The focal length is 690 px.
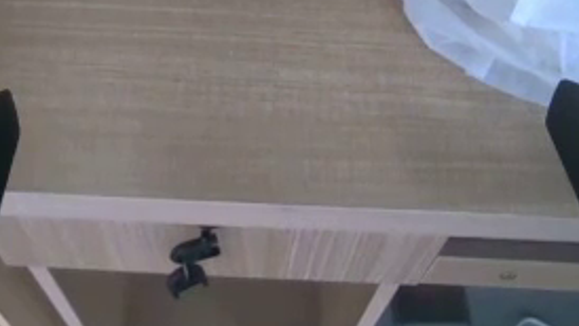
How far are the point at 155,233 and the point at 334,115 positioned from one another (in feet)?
0.41

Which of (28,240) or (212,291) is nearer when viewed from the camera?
(28,240)

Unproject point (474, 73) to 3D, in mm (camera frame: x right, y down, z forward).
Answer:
(105, -51, 405)

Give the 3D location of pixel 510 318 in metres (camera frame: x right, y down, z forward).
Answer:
(0.329, 0.233, 1.083)

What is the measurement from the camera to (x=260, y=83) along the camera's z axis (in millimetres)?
389

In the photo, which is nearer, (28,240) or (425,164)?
(425,164)

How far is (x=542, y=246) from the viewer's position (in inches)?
16.44

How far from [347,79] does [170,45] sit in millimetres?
104

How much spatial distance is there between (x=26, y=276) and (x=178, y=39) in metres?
0.32

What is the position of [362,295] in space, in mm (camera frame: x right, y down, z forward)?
(69, 126, 672)

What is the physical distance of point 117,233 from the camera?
16.16 inches

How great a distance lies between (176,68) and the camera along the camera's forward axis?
0.39 metres

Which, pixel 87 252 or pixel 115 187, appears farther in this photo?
pixel 87 252

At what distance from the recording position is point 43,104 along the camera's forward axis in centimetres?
36.8

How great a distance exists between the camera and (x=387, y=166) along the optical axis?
1.219ft

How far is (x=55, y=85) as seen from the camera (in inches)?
14.75

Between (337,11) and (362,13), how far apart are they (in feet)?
0.05

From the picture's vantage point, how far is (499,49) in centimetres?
37.5

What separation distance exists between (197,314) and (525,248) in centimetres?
56.0

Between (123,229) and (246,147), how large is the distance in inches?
3.75

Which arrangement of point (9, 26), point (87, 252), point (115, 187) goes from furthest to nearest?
point (87, 252) → point (9, 26) → point (115, 187)

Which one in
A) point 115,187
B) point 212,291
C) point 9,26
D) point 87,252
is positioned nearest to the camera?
point 115,187

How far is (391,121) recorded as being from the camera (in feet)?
1.27
